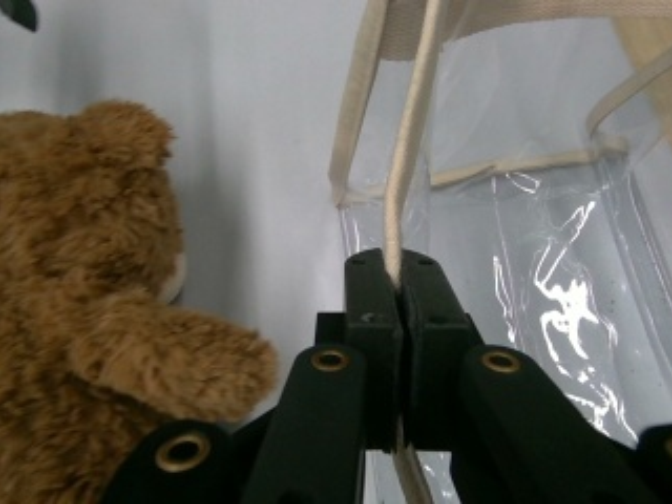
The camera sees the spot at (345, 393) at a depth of 6.3 cm.
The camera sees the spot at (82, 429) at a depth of 18.0 cm.
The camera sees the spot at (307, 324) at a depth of 29.0 cm.
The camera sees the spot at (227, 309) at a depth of 30.0 cm.
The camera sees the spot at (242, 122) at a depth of 34.7 cm.
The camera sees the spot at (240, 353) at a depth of 20.7 cm.
